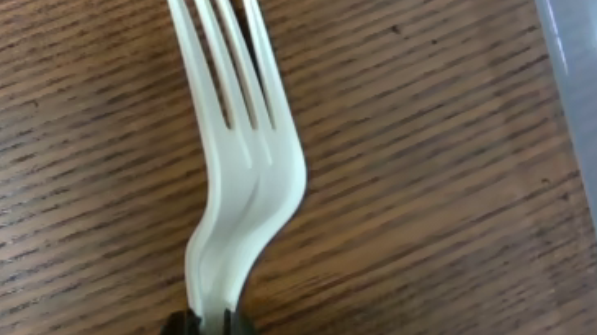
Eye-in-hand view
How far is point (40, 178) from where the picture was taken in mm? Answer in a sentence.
It's about 91 mm away.
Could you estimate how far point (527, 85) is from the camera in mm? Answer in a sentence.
That's 111 mm.
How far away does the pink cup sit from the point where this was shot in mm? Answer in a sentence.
I don't see the pink cup anywhere in the frame.
